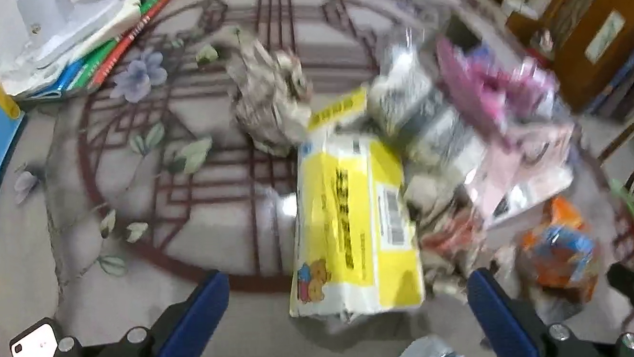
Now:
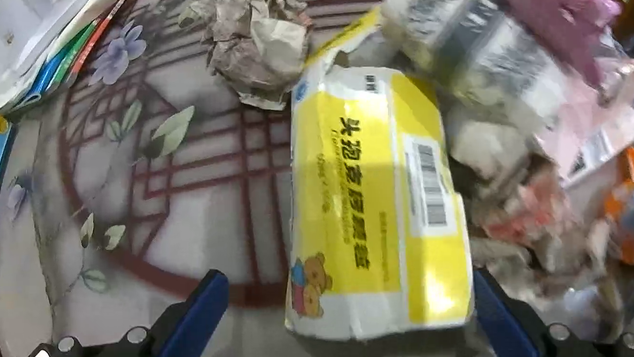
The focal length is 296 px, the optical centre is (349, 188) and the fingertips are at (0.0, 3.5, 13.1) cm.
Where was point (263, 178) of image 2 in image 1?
[267, 201]
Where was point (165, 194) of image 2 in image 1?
[186, 204]
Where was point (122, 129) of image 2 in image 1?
[146, 145]
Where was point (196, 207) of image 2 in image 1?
[213, 216]
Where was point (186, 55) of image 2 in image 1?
[203, 93]
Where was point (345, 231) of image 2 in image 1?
[339, 245]
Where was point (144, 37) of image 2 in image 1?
[164, 66]
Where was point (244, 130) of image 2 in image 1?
[253, 164]
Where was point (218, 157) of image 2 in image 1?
[232, 181]
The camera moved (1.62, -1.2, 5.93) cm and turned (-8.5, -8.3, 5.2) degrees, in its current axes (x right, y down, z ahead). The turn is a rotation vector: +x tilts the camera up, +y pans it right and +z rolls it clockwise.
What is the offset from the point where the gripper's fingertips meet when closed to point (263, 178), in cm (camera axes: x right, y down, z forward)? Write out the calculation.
Match in image 1: (267, 201)
Lens distortion: small
Corrected for the turn = (267, 201) rotated by (8.5, 8.3, -5.2) degrees = (311, 163)
Shift in x = 311 - 263 = 48 px
Pixels from centre = 311 - 349 = -38 px
Depth = (focal length × move right - pixels from centre × move ahead) / shift = (296 × 1.62 - (-38) × 5.93) / 48 = (479.52 - (-225.34)) / 48 = 704.86 / 48 = 14.7 cm
Right of the camera = (x - centre x) × depth / focal length = (263 - 349) × 14.7 / 296 = -4.3 cm
Down from the camera = (y - centre y) × depth / focal length = (178 - 188) × 14.7 / 296 = -0.5 cm
From the fingertips = (right, down, depth) - fingertips = (-4.3, -0.5, 14.7) - (0.0, 3.5, 13.1) = (-4.3, -4.0, 1.6) cm
If I closed now, would that point be between the fingertips? no
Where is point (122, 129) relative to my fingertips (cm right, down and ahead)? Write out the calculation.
Match in image 1: (146, 145)
Lens distortion: too large to triangulate
Depth ≈ 16.0 cm
Right of the camera ≈ -16.0 cm
Down from the camera ≈ -4.2 cm
From the fingertips = (right, down, depth) - fingertips = (-16.0, -4.2, 16.0) - (0.0, 3.5, 13.1) = (-16.0, -7.7, 2.9) cm
If I closed now, would that point be between the fingertips? no
